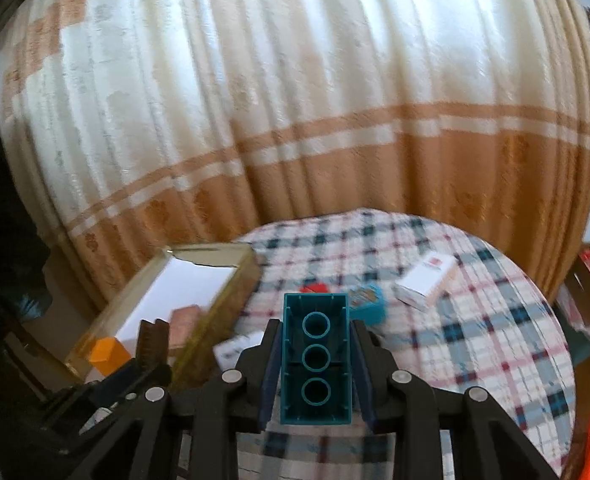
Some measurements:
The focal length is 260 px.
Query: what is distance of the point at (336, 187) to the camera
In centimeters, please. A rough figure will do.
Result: 51 centimeters.
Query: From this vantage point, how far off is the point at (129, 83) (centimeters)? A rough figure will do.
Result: 50 centimeters.
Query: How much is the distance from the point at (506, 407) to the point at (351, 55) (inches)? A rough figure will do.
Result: 20 inches.
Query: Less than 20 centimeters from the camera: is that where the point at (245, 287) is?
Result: No.
